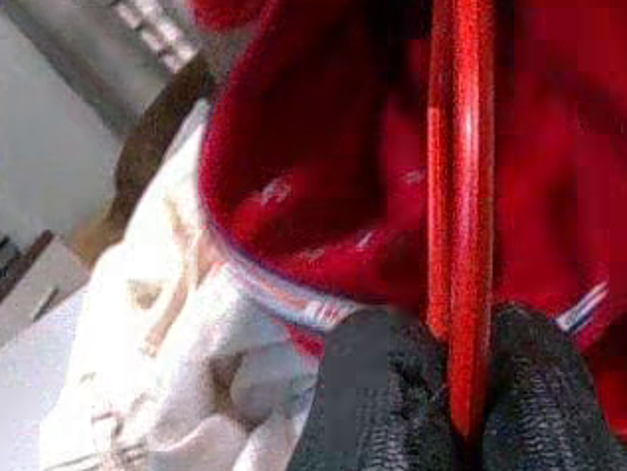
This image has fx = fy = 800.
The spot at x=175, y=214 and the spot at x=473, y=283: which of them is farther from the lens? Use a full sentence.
Ranking the spot at x=175, y=214 and the spot at x=473, y=283 by depth, the farther comes out as the spot at x=175, y=214.
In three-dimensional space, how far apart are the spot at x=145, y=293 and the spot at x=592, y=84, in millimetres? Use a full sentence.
Measured in 3D, the distance from the spot at x=145, y=293 to the spot at x=592, y=84 is 349 millimeters.
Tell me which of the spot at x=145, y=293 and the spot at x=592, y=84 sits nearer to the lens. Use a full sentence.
Between the spot at x=145, y=293 and the spot at x=592, y=84, the lens is nearest to the spot at x=592, y=84.
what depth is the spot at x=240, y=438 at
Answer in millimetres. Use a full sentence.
The distance between the lens and the spot at x=240, y=438 is 310 millimeters.
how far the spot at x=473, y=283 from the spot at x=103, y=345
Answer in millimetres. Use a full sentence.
The segment joining the spot at x=473, y=283 and the spot at x=103, y=345 has a length of 437 millimeters.
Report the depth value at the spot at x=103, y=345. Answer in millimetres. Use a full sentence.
The depth of the spot at x=103, y=345 is 480 millimeters.
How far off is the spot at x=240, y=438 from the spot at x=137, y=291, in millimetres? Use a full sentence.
A straight line from the spot at x=137, y=291 to the spot at x=240, y=438 would be 191 millimeters long.
